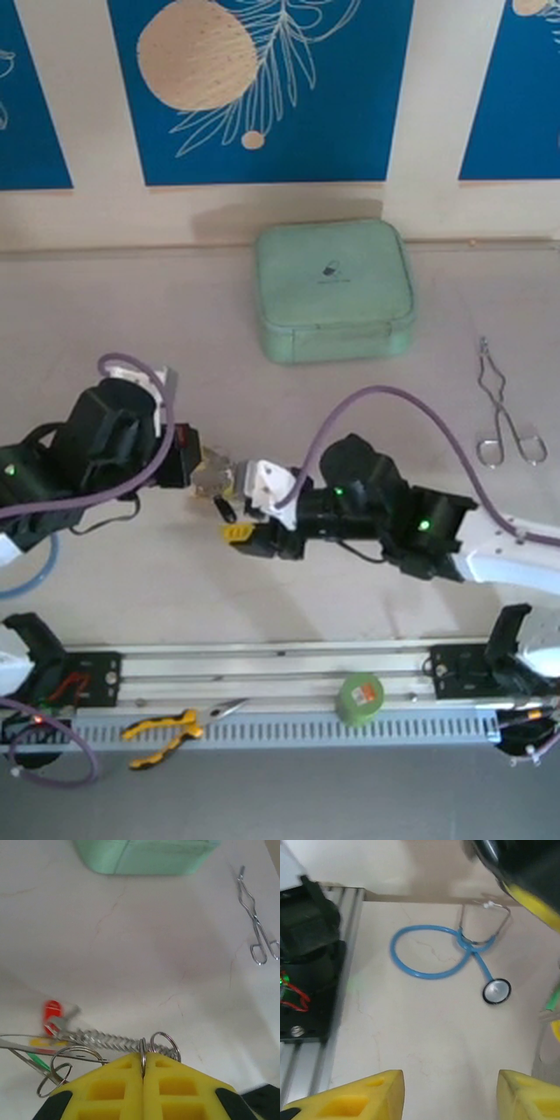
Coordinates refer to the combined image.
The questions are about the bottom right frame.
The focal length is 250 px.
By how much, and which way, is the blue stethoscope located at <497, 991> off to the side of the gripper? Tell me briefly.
Close to 7.2 cm to the right.
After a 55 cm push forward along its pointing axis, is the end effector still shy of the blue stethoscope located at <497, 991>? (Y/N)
N
